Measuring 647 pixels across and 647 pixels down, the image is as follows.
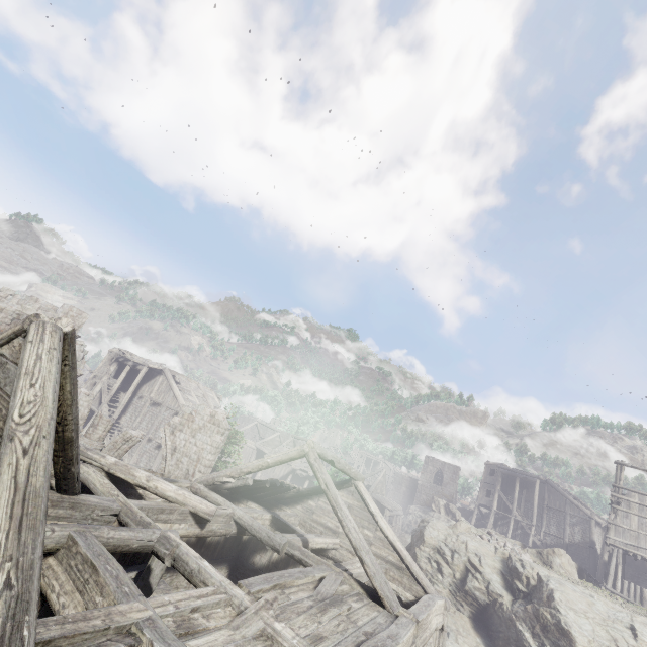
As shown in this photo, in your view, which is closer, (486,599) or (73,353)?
(73,353)

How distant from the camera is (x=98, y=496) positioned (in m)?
7.92

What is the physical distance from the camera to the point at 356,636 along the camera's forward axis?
6.65m

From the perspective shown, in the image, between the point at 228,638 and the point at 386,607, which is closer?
the point at 228,638

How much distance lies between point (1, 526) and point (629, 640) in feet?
77.8

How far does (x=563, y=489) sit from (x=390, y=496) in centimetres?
2723

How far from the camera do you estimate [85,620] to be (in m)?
4.11

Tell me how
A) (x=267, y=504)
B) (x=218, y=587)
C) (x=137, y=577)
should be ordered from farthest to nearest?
1. (x=267, y=504)
2. (x=137, y=577)
3. (x=218, y=587)

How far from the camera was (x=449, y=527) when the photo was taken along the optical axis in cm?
2242

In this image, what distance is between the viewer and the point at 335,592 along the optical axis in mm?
8195

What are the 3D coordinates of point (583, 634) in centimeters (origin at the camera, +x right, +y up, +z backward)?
(1150, -1374, -1430)

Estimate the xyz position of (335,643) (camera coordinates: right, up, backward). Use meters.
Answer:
(0.22, -5.99, -6.05)

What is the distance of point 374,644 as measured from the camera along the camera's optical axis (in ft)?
21.1

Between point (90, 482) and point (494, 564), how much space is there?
2181 centimetres

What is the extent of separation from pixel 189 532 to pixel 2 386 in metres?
7.88

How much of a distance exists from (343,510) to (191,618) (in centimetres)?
606

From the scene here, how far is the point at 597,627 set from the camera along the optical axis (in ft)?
49.1

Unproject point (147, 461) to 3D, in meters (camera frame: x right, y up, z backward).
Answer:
(-15.22, -11.90, -27.91)

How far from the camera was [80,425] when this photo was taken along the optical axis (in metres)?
17.9

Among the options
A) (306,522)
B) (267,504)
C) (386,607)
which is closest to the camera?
(386,607)

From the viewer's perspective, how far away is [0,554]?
279cm

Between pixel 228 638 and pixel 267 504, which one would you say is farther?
pixel 267 504

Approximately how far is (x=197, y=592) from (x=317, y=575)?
4295 mm
